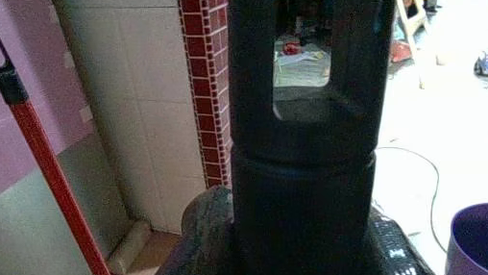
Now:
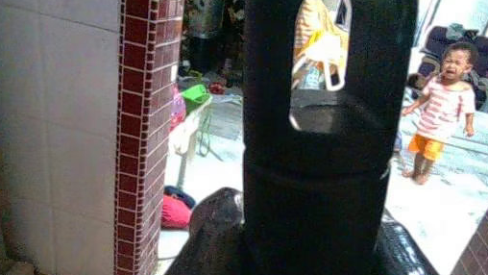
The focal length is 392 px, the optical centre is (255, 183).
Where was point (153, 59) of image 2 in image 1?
[209, 23]
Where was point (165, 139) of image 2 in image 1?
hidden
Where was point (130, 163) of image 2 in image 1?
[207, 121]
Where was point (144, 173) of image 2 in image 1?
[221, 128]
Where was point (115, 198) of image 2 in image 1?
[201, 155]
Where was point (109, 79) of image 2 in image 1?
[177, 50]
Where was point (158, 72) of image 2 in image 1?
[215, 35]
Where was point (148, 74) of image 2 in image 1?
[207, 38]
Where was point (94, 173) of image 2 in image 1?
[181, 136]
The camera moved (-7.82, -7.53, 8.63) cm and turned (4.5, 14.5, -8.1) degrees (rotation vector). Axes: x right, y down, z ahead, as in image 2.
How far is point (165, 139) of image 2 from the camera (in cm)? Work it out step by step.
Match in image 1: hidden, so can't triangulate
Depth by eye ~ 103.1 cm
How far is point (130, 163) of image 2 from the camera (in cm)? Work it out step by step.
Match in image 1: (207, 121)
Lens distortion: small
With the camera's turn undone = (207, 121) rotated by (-4.5, -14.5, 8.1) degrees = (110, 136)
Shift in y = 136 - 163 = -27 px
Pixels from centre = 136 - 183 = -47 px
Depth = (focal length * move down - pixels from centre * move ahead) / shift = (392 * (-7.53) - (-47) * 8.63) / (-27) = (-2951.76 - (-405.61)) / (-27) = -2546.15 / (-27) = 94.3 cm
